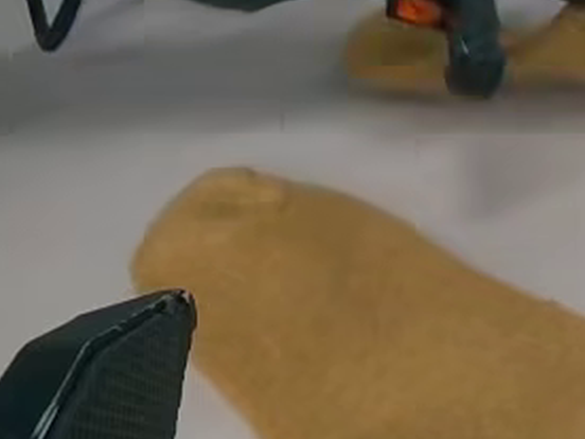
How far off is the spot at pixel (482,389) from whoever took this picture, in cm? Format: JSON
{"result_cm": 19.4}
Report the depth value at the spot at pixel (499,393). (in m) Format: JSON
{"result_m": 0.192}
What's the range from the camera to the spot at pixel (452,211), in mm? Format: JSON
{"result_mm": 253}
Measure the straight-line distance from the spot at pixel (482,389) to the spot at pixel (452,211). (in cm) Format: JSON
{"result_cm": 7.3}
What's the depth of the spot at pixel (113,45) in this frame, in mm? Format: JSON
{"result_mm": 348}
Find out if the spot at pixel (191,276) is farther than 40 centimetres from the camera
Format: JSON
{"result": false}
